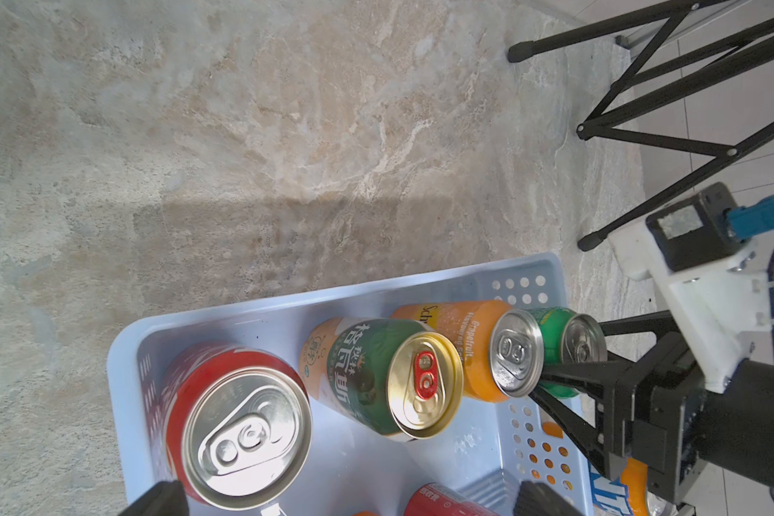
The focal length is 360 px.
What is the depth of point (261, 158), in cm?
26.7
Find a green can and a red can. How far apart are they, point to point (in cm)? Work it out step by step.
Green can: at (379, 367), depth ≈ 18.5 cm
Red can: at (233, 394), depth ≈ 14.5 cm
Offset across the image ≈ 6.2 cm
Depth offset = 18.5 − 14.5 = 4.0 cm
Straight-line distance = √(offset across the image² + depth offset²) = √(6.2² + 4.0²) = 7.4 cm
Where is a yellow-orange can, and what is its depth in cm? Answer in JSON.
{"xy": [493, 334], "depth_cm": 21.8}
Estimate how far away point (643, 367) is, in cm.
20.4
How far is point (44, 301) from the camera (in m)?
0.20
